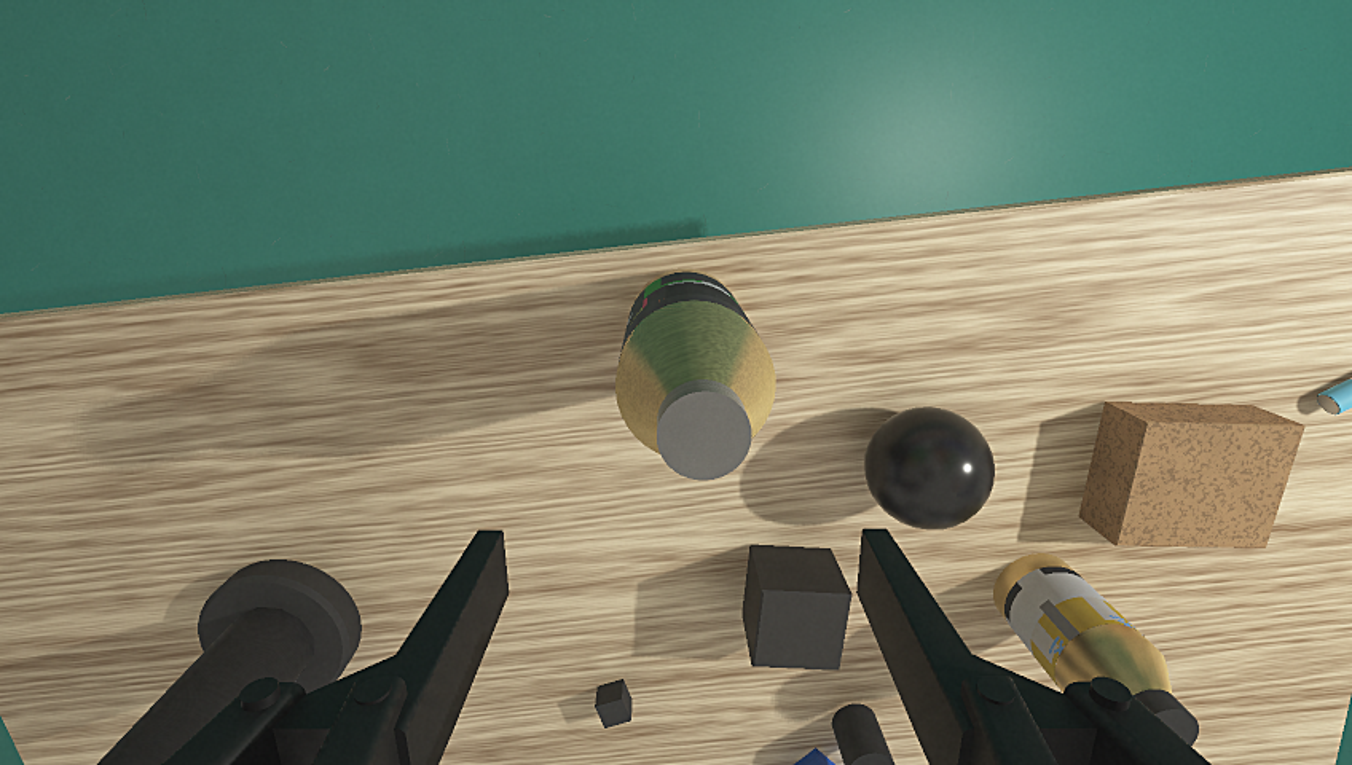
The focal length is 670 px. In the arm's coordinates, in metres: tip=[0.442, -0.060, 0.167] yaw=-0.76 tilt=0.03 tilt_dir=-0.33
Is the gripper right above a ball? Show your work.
Ball: pixel (930, 467)
Spot straight below the gripper: (674, 428)
Error right in the picture: about 0.129 m
Error up in the picture: about -0.063 m
Picture right, in the arm's axes = (cos(yaw), sin(yaw)) = (cos(-0.76), sin(-0.76)) = (0.725, -0.689)
Picture up, in the arm's axes = (-sin(yaw), cos(yaw)) = (0.689, 0.725)
Move = error right * picture right + error up * picture up = 0.129 * (0.725, -0.689) + (-0.063) * (0.689, 0.725) = (0.050, -0.135) m
Target = tip + move = (0.442, -0.060) + (0.050, -0.135) = (0.492, -0.195) m
Distance to move = sqrt(0.050^2 + (-0.135)^2) = 0.144 m
Lined up (within 0.02 m)? 0.144 >= 0.02, so no
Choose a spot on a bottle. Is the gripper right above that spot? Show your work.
Bottle: pixel (694, 362)
Spot straight below the gripper: (674, 428)
Error right in the picture: about 0.007 m
Error up in the picture: about 0.014 m
Picture right, in the arm's axes = (cos(yaw), sin(yaw)) = (cos(-0.76), sin(-0.76)) = (0.725, -0.689)
Picture up, in the arm's axes = (-sin(yaw), cos(yaw)) = (0.689, 0.725)
Move = error right * picture right + error up * picture up = 0.007 * (0.725, -0.689) + 0.014 * (0.689, 0.725) = (0.015, 0.005) m
Target = tip + move = (0.442, -0.060) + (0.015, 0.005) = (0.457, -0.055) m
Distance to move = sqrt(0.015^2 + 0.005^2) = 0.016 m
Lined up (within 0.02 m)? 0.016 < 0.02, so yes
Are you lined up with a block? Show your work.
Block: pixel (794, 608)
Spot straight below the gripper: (674, 428)
Error right in the picture: about 0.068 m
Error up in the picture: about -0.152 m
Picture right, in the arm's axes = (cos(yaw), sin(yaw)) = (cos(-0.76), sin(-0.76)) = (0.725, -0.689)
Picture up, in the arm's axes = (-sin(yaw), cos(yaw)) = (0.689, 0.725)
Move = error right * picture right + error up * picture up = 0.068 * (0.725, -0.689) + (-0.152) * (0.689, 0.725) = (-0.055, -0.157) m
Target = tip + move = (0.442, -0.060) + (-0.055, -0.157) = (0.387, -0.217) m
Distance to move = sqrt((-0.055)^2 + (-0.157)^2) = 0.166 m
Lined up (within 0.02 m)? 0.166 >= 0.02, so no
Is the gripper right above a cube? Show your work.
Cube: pixel (614, 703)
Spot straight below the gripper: (674, 428)
Error right in the picture: about -0.036 m
Error up in the picture: about -0.244 m
Picture right, in the arm's axes = (cos(yaw), sin(yaw)) = (cos(-0.76), sin(-0.76)) = (0.725, -0.689)
Picture up, in the arm's axes = (-sin(yaw), cos(yaw)) = (0.689, 0.725)
Move = error right * picture right + error up * picture up = -0.036 * (0.725, -0.689) + (-0.244) * (0.689, 0.725) = (-0.194, -0.152) m
Target = tip + move = (0.442, -0.060) + (-0.194, -0.152) = (0.248, -0.212) m
Distance to move = sqrt((-0.194)^2 + (-0.152)^2) = 0.246 m
Lined up (within 0.02 m)? 0.246 >= 0.02, so no
